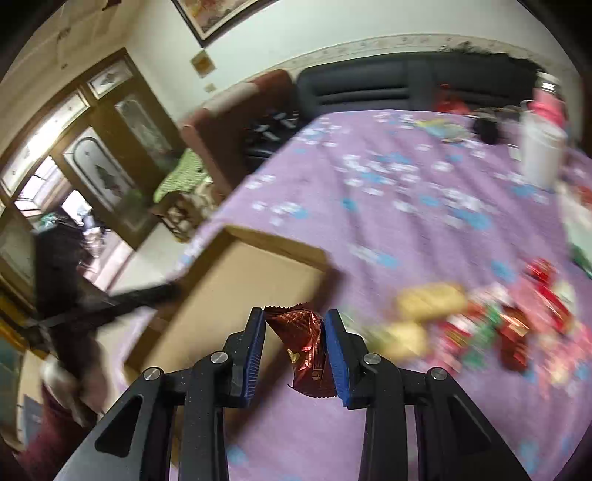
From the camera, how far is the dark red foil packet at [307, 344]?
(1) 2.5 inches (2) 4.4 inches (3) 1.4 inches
2
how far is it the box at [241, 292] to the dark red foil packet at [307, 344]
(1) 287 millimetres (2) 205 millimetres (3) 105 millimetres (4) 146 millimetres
2
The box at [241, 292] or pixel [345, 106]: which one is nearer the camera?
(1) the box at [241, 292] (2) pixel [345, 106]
1
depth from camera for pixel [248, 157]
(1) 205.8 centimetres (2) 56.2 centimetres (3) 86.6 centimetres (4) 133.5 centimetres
4
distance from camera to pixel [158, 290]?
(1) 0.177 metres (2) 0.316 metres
1
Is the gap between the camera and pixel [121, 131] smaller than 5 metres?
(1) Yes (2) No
1
